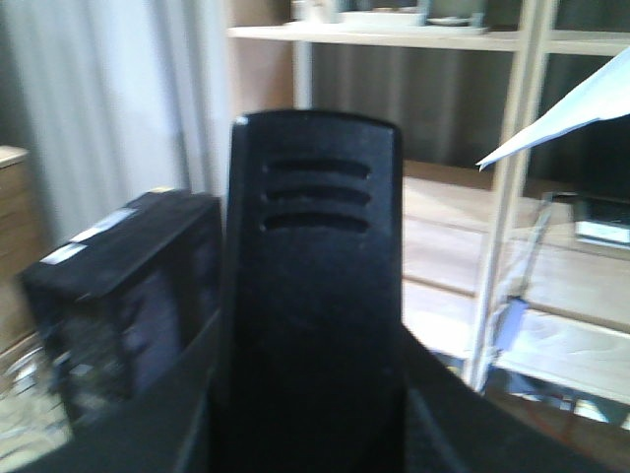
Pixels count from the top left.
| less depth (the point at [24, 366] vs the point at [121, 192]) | The point at [24, 366] |
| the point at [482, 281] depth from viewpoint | 1.0 meters |
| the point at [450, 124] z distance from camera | 1.2 meters |
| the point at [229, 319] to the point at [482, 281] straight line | 1.0 meters |
